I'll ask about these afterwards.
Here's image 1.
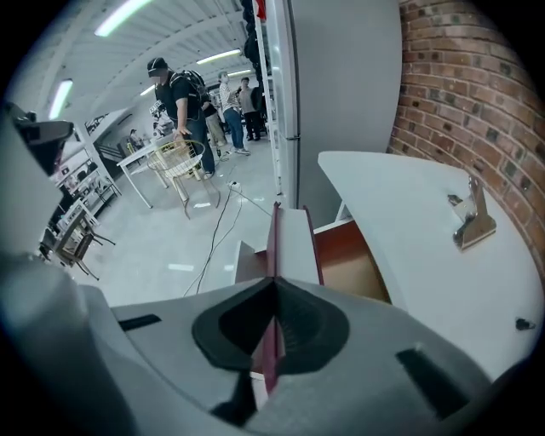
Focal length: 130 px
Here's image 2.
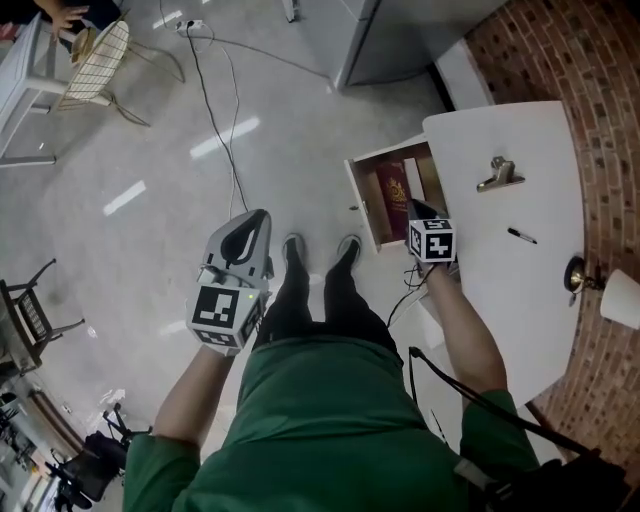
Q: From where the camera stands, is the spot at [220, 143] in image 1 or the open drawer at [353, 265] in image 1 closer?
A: The open drawer at [353, 265] in image 1.
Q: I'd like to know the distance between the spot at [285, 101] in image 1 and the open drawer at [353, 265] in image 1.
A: About 1.9 ft.
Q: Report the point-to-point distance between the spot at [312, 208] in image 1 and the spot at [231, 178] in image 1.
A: About 4.5 ft.
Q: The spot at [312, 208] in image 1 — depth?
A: About 2.6 ft.
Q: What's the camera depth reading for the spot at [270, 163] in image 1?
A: About 6.4 ft.
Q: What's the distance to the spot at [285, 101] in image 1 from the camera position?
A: About 1.2 ft.
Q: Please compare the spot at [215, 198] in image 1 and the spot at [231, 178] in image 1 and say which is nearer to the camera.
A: The spot at [215, 198] in image 1.
